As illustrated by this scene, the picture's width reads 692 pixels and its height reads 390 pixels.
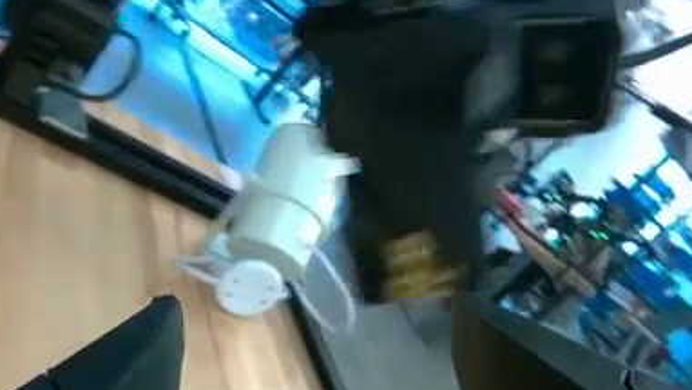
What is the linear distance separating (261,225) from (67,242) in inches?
7.39

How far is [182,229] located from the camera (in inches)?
26.23

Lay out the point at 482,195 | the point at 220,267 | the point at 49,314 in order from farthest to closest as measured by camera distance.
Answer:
the point at 220,267 > the point at 49,314 > the point at 482,195

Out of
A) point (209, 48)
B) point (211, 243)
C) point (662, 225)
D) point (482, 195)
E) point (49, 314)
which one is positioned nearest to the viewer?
point (482, 195)

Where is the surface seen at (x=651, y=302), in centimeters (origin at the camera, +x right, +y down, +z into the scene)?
(221.5, 79.2, 456.2)

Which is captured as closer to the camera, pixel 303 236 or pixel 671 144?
pixel 303 236

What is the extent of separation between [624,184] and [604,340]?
120.6 centimetres

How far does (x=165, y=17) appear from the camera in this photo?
3.952 metres

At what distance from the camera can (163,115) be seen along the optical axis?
3000 mm

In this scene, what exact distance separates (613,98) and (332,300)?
52.7cm

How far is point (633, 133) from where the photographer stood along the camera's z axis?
4374 millimetres

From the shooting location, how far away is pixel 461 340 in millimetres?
105

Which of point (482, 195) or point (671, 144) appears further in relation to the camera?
point (671, 144)

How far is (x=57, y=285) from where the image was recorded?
17.55 inches

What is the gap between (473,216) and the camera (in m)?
0.158

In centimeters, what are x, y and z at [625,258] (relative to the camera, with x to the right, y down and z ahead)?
(194.1, 45.3, 436.7)

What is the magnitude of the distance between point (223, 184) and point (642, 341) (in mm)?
4592

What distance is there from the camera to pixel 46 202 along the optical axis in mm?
520

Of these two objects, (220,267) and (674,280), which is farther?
(674,280)

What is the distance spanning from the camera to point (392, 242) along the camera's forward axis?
0.180m

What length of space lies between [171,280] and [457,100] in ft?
1.504

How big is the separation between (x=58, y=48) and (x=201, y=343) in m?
0.325

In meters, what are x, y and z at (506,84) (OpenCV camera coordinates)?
(0.050, -0.035, 0.198)
